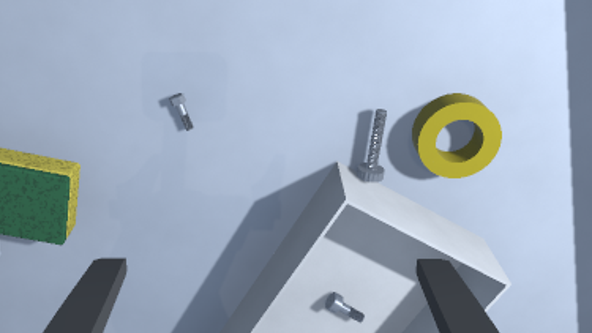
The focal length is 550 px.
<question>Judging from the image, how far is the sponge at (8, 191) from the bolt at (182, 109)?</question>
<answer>13.4 centimetres</answer>
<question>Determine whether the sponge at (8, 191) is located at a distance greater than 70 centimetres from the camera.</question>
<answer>no</answer>
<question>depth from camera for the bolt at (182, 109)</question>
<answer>37.4 centimetres</answer>
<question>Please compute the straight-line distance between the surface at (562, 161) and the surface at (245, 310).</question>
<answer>26.2 centimetres</answer>
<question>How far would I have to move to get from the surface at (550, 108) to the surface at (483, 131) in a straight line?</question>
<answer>5.5 centimetres</answer>
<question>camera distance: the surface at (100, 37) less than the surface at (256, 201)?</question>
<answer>yes</answer>
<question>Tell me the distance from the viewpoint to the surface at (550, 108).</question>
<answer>39.1 centimetres</answer>
